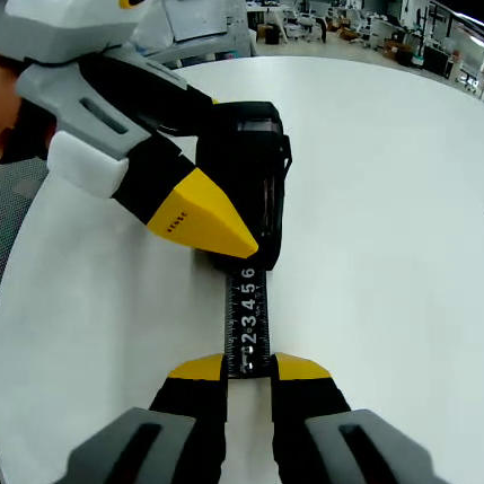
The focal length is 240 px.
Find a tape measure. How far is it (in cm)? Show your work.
Location: (245, 313)
Opposite edges: (225, 323), (268, 321)
Span in pixels = sqrt((268 - 225)^2 + (323 - 321)^2) = 43 px
Real span ≈ 2.2 cm
Distance from the camera = focal length * real span / span in pixels = 240 * 2.2 / 43 = 12.3 cm
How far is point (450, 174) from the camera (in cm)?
19.5
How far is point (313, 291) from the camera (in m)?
0.145
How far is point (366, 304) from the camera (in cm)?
13.7
